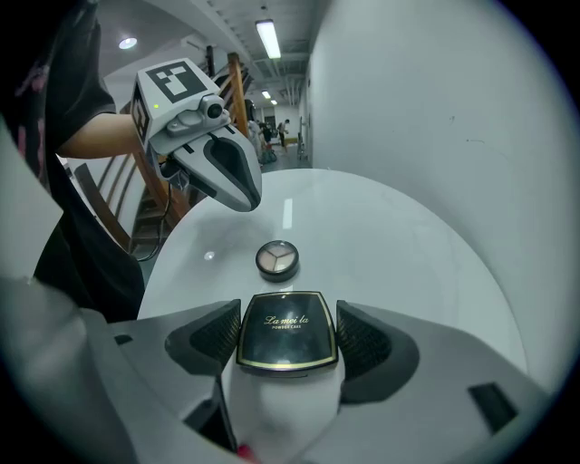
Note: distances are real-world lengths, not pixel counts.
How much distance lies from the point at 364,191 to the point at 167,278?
0.404 meters

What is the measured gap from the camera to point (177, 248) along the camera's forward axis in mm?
189

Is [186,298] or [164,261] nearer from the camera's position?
[186,298]

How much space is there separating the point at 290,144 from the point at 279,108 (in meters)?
1.275

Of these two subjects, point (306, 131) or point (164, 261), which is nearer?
point (164, 261)

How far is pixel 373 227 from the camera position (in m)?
0.197

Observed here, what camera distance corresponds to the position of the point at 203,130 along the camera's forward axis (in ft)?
0.393

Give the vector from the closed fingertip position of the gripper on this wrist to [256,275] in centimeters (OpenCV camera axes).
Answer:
(-3.2, -0.5, 4.5)

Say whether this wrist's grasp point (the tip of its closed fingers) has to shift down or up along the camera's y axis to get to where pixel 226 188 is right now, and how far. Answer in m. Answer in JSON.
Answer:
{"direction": "up", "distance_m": 0.100}

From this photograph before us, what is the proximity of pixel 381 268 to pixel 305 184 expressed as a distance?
0.255 m

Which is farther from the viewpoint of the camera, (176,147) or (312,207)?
(312,207)

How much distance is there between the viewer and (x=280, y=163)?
308.9cm

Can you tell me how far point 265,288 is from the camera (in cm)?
13.9

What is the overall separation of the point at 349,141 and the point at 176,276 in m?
1.043

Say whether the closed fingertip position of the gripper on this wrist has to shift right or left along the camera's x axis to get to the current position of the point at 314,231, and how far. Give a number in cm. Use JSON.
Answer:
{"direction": "right", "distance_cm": 4.4}

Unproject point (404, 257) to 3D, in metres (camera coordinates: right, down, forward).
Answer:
(0.153, 0.033, 0.151)

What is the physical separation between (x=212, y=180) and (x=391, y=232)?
25.3 centimetres

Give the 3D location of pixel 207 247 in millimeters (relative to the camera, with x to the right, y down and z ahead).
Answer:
(-123, 22, 188)

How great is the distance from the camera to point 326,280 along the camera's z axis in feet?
0.465

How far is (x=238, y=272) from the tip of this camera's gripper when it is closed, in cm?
7.3

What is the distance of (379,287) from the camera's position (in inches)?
5.03

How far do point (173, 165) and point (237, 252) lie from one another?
0.445 ft

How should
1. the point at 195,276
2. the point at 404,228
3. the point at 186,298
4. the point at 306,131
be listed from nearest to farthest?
the point at 186,298, the point at 195,276, the point at 404,228, the point at 306,131

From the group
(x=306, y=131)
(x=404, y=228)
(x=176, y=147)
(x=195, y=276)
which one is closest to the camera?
(x=176, y=147)

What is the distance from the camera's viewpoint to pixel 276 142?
382.1 centimetres

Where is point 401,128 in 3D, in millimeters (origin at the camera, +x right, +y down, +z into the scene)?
(362, -344, 308)

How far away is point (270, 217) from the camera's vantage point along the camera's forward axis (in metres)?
0.231
